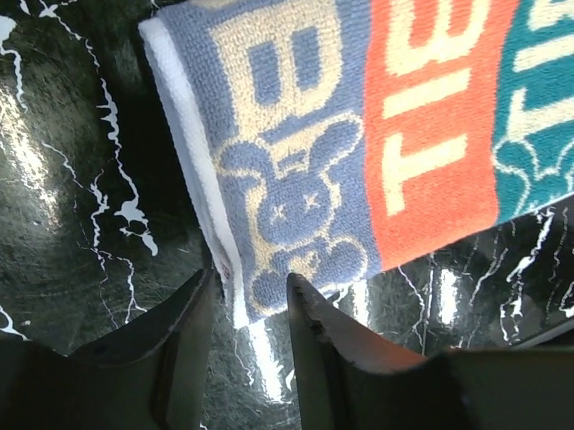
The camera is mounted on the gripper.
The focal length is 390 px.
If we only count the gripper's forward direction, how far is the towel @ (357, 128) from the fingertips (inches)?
1.6 in
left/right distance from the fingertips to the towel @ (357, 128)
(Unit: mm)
Right: 39 mm
